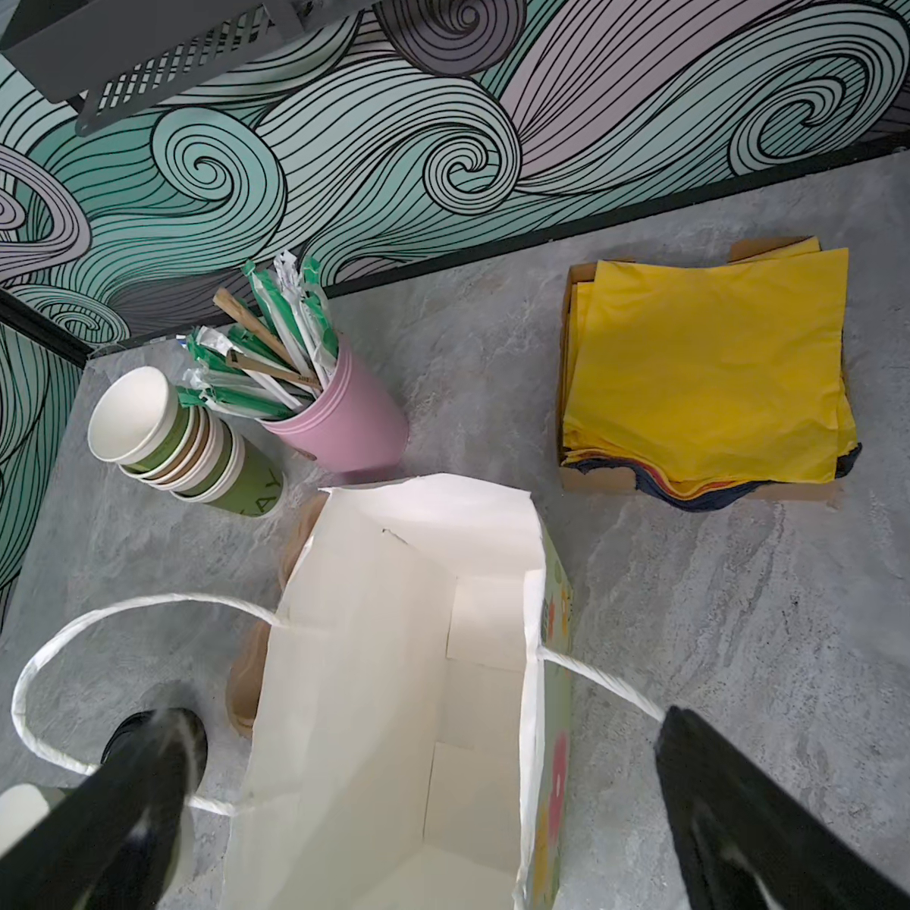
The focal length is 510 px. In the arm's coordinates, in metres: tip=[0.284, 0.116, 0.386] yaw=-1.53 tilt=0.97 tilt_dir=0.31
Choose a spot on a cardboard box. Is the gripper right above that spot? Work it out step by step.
Cardboard box: at (614, 481)
Going straight down, the gripper lands at: (531, 725)
Error right in the picture ≈ 0.054 m
Error up in the picture ≈ 0.172 m
Picture right, in the arm's axes = (cos(yaw), sin(yaw)) = (cos(-1.53), sin(-1.53)) = (0.041, -0.999)
Picture up, in the arm's axes = (-sin(yaw), cos(yaw)) = (0.999, 0.041)
Move = error right × picture right + error up × picture up = 0.054 × (0.041, -0.999) + 0.172 × (0.999, 0.041) = (0.174, -0.047) m
Target = tip + move = (0.284, 0.116) + (0.174, -0.047) = (0.458, 0.069) m
Length of the move = √(0.174² + (-0.047)²) = 0.180 m
Lined up (within 0.02 m)? 0.180 ≥ 0.02, so no
